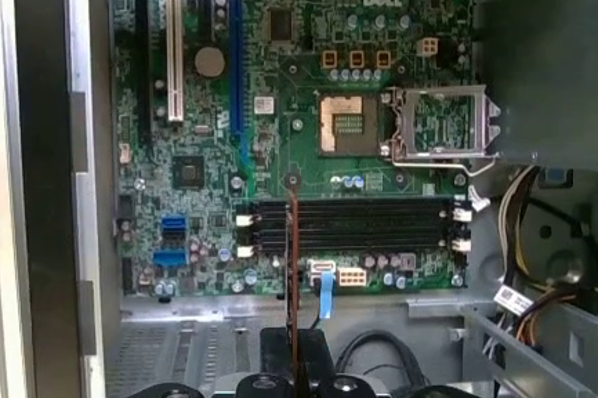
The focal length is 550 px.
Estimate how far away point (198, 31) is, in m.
0.36
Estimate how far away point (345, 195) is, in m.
0.38
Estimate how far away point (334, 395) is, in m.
0.11
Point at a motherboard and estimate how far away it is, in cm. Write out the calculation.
Pixel: (278, 76)
Opposite edges: (118, 113), (484, 102)
Size in pixels = √((484 - 118)² + (113 - 102)²) = 366 px
Real size ≈ 24.2 cm
Distance from the camera = focal length · real size / size in pixels = 550 · 24.2 / 366 = 36.4 cm
